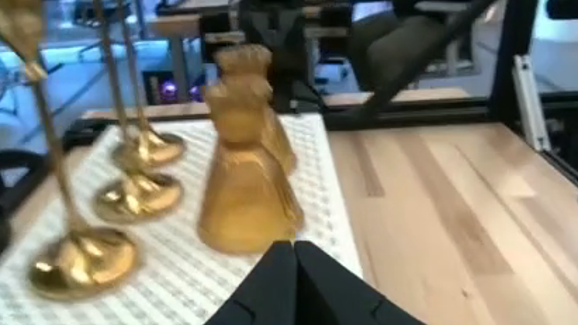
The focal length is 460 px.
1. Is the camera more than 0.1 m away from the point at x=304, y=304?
No.
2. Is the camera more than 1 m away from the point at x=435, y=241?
No.
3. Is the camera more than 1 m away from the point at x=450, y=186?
No.
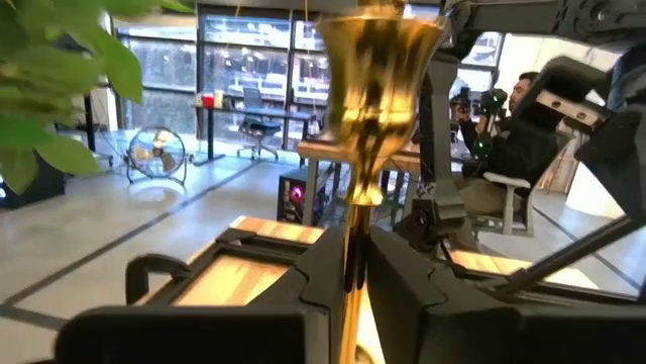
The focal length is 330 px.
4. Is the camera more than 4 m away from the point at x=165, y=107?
Yes.
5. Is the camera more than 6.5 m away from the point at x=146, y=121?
No.
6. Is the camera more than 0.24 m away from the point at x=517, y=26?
Yes.
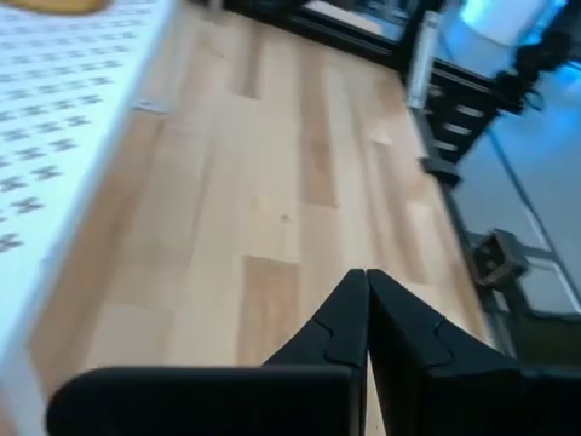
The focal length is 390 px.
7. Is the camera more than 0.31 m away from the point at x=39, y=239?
No.
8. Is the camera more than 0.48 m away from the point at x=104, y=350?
No.
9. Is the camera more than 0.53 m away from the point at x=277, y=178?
No.
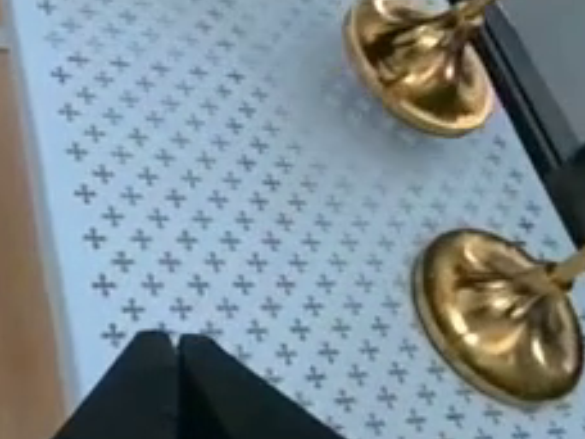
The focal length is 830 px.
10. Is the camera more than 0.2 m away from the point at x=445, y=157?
Yes.
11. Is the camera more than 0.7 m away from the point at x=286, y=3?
No.
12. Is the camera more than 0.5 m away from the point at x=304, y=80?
No.
